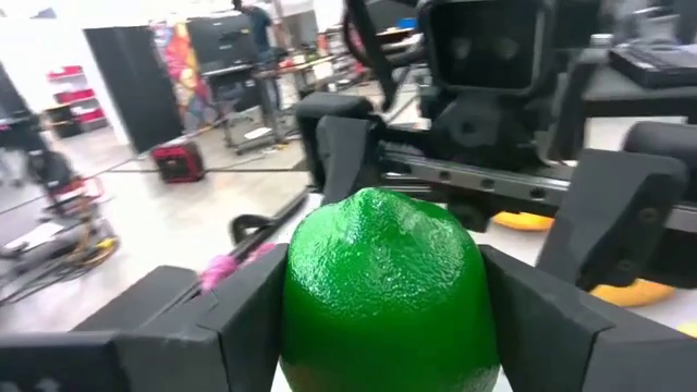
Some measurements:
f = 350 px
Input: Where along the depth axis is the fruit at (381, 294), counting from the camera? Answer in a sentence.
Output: It's about 0.08 m away.
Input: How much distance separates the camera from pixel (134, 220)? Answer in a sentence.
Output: The depth is 2.92 m.
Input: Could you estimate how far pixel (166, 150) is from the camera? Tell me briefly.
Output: About 3.47 m from the camera.
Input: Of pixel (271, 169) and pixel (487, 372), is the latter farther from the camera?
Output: no
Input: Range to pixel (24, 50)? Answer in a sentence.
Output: The depth is 4.34 m.
